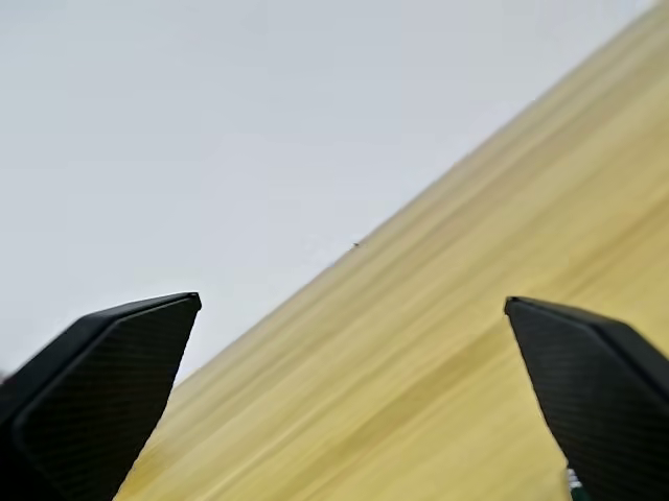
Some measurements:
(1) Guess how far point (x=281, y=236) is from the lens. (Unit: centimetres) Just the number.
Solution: 73.4
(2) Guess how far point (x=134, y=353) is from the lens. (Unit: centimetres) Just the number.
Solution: 6.7
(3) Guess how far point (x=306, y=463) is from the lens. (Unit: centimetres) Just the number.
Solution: 31.5
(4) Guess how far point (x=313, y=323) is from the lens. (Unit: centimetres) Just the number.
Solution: 57.4
